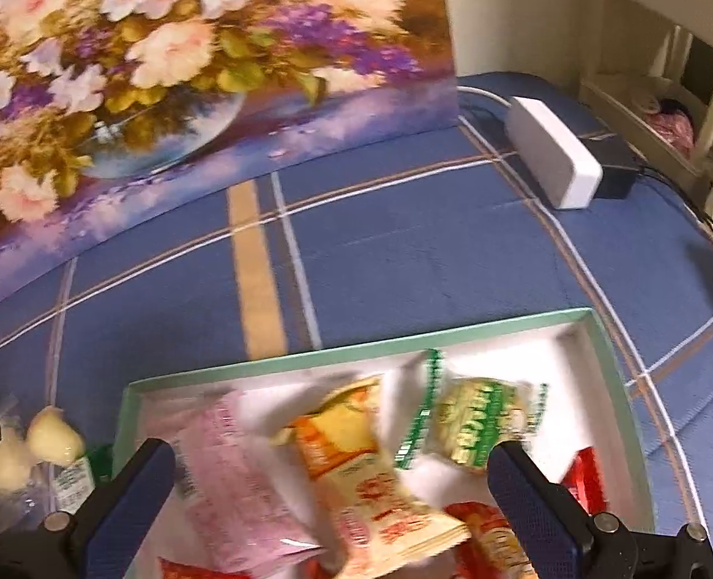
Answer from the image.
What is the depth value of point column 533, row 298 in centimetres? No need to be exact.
approx. 23 centimeters
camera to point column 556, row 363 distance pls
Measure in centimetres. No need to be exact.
approx. 20 centimeters
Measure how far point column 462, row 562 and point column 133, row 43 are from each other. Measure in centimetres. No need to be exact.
approx. 41 centimeters
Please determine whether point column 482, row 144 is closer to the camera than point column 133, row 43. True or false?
false
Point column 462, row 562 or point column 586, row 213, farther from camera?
point column 586, row 213
